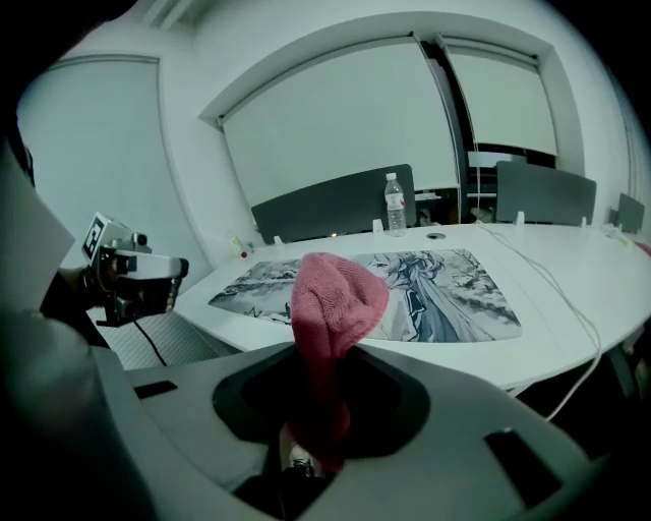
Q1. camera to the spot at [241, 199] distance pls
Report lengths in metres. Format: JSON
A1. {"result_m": 1.006}

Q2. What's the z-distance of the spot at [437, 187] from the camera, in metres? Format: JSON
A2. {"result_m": 0.612}

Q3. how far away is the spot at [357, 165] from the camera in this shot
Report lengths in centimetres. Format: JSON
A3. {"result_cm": 69.0}

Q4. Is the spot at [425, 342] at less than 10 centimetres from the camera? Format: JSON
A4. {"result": false}

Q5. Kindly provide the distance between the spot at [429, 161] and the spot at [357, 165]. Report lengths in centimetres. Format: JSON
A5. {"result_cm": 35.4}

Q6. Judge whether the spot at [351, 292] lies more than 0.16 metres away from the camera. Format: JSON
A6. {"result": false}

